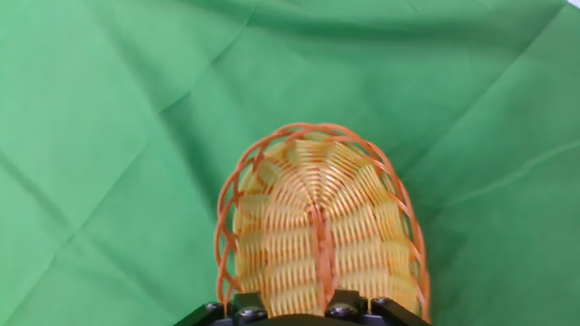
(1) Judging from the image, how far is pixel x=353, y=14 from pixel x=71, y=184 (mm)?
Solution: 280 millimetres
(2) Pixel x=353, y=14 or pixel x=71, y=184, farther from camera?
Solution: Pixel x=71, y=184
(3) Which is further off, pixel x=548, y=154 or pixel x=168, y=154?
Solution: Pixel x=168, y=154
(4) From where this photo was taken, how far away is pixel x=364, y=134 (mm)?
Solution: 356 millimetres
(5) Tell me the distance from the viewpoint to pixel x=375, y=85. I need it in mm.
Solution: 355 millimetres
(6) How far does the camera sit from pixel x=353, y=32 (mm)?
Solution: 361 millimetres
